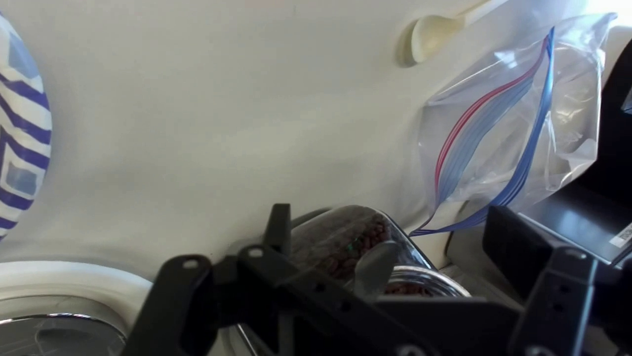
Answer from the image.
The distance of the glossy white counter seen at <172, 123> from the point at <480, 152> is about 24.4 cm.
Measured point to point, the point at <24, 339> and the point at <106, 140> are 12.7 cm apart.
Seen from the camera, the glossy white counter seen at <172, 123> lies at a depth of 21.5 cm.
In camera coordinates, the point at <106, 140> has a depth of 19.9 cm.
The camera is separated from the point at <160, 81> by 20.1 cm.
The distance between the lens and the point at <24, 339> is 21.0 cm.
